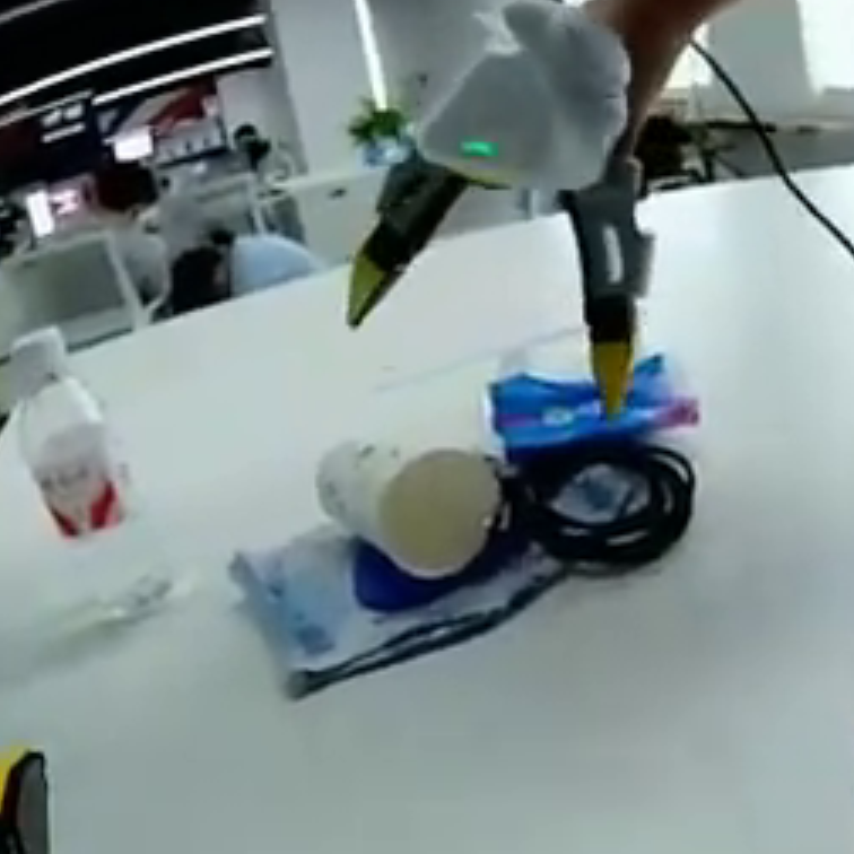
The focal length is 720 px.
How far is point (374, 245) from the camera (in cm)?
35.8
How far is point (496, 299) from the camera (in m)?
0.846
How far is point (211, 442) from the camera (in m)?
0.628
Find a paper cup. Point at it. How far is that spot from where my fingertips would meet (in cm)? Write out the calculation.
Where the fingertips would meet: pixel (414, 733), depth ≈ 12.4 cm
Paper cup: pixel (418, 503), depth ≈ 35.9 cm
Forward = object depth - fingertip depth = 35.9 - 12.4 = 23.5 cm
Right of the fingertips ≈ -0.2 cm
Down from the fingertips ≈ -2.7 cm
Total distance = √(forward² + right² + down²) = √(23.5² + (-0.2)² + (-2.7)²) = 23.7 cm
